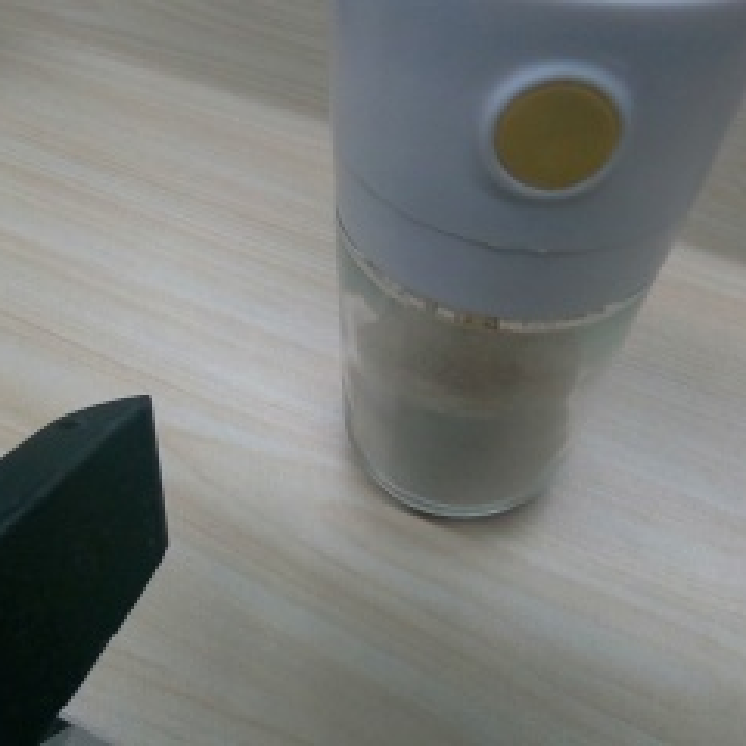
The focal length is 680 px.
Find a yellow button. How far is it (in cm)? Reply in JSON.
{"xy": [561, 125], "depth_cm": 7.6}
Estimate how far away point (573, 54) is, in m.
0.069
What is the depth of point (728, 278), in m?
0.226
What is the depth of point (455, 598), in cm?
15.4
